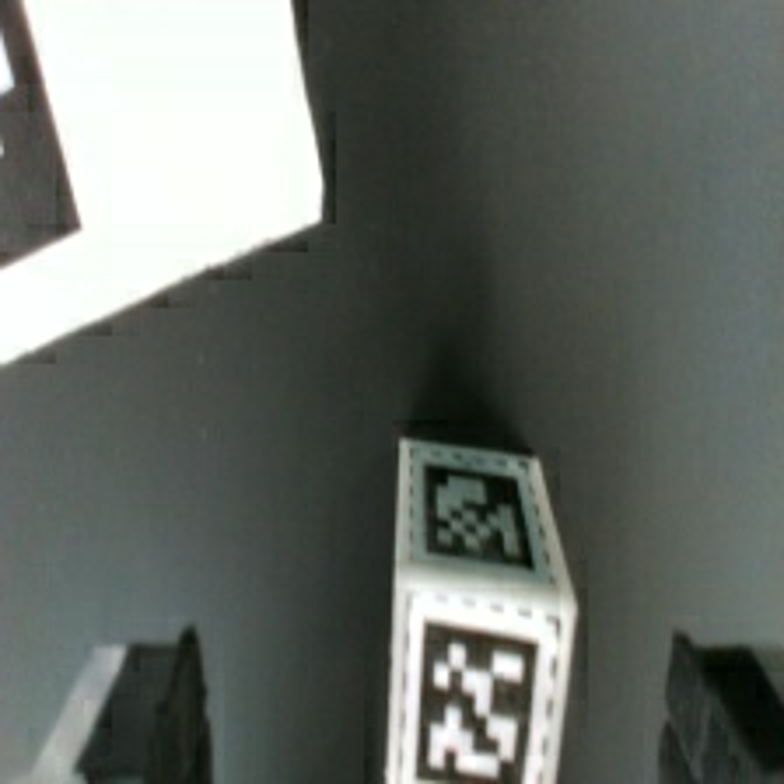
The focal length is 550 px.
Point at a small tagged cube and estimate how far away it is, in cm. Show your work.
Location: (484, 610)
Endpoints: (396, 611), (574, 619)
Size in pixels = sqrt((574 - 396)**2 + (619 - 611)**2) = 178 px
True size ~ 3.0 cm
Depth = focal length * true size / size in pixels = 550 * 3.0 / 178 = 9.3 cm
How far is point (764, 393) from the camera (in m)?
0.118
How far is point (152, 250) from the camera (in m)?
0.115
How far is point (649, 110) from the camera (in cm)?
10.8
